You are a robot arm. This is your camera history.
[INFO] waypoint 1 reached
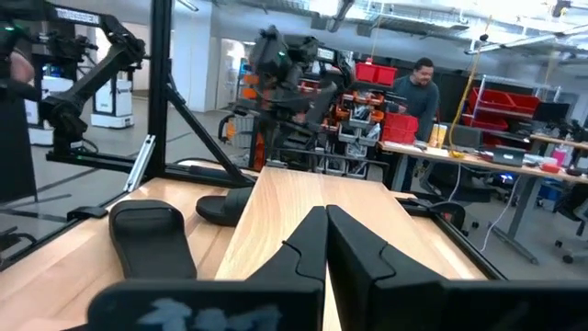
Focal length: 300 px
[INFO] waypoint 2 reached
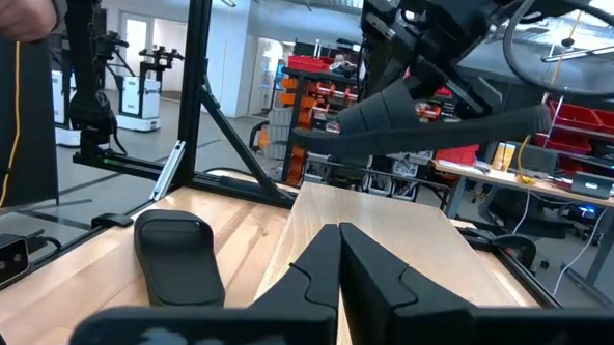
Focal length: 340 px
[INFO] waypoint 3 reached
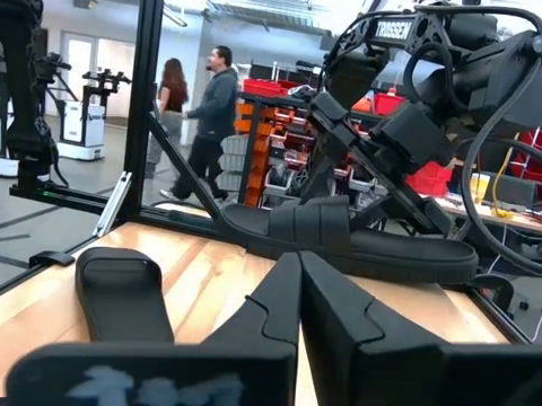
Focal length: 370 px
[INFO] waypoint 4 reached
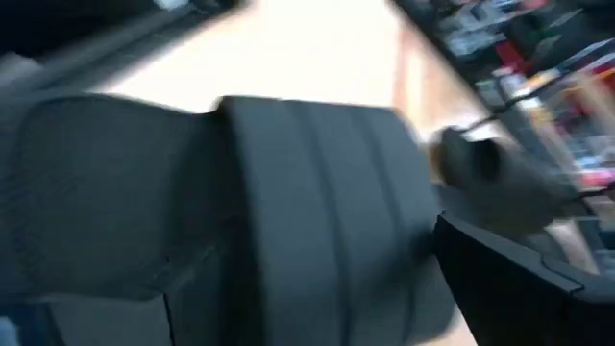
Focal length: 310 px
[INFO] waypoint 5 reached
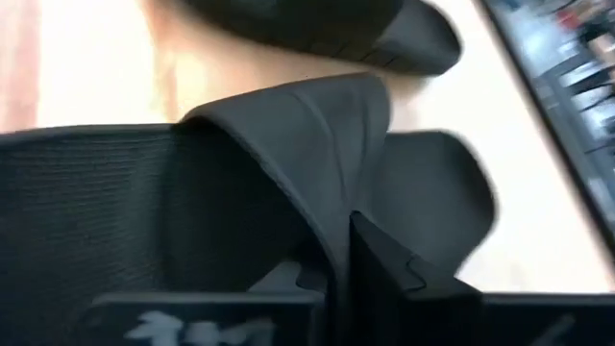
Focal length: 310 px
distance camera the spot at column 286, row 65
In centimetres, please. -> 18
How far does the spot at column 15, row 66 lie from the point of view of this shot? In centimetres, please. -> 11
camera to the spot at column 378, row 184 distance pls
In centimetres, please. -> 18
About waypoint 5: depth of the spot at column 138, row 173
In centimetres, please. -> 11
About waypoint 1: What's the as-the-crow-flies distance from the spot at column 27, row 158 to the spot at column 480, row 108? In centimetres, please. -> 439
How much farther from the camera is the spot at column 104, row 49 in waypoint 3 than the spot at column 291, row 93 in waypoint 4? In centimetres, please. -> 415
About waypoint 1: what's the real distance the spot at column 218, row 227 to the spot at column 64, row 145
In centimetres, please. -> 50
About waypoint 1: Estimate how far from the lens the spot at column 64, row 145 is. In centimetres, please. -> 73
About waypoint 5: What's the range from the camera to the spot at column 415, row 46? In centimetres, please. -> 22
